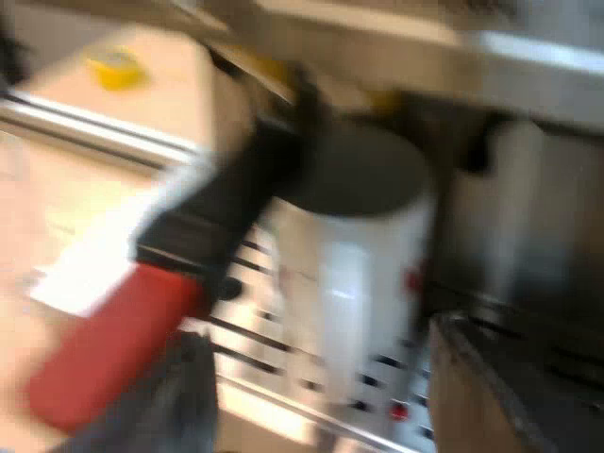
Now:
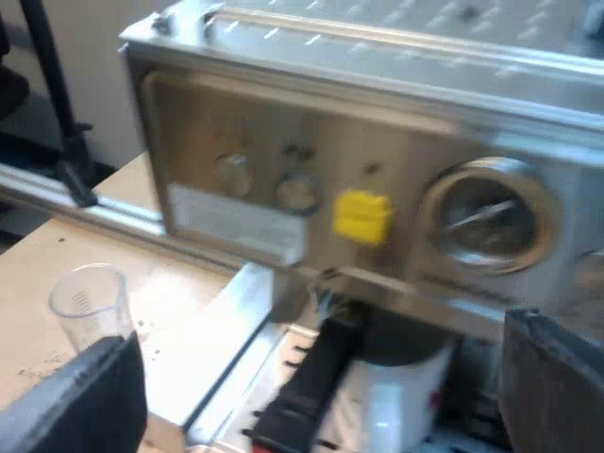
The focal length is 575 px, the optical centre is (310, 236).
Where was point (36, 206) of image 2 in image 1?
out of view
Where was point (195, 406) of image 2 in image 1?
hidden
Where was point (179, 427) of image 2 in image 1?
hidden
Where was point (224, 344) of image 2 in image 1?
hidden
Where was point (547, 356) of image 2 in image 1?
on the gripper
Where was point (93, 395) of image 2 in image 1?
on the gripper
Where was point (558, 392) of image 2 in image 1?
on the gripper
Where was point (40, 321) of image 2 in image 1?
out of view
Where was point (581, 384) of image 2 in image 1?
on the gripper
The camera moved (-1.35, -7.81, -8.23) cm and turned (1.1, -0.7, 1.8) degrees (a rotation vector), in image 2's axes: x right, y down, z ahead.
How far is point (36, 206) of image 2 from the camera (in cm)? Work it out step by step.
Same point in image 1: out of view, so can't triangulate
Estimated depth: about 72.4 cm
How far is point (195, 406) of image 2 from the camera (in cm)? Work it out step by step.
Same point in image 1: hidden, so can't triangulate
Estimated depth: about 42.6 cm
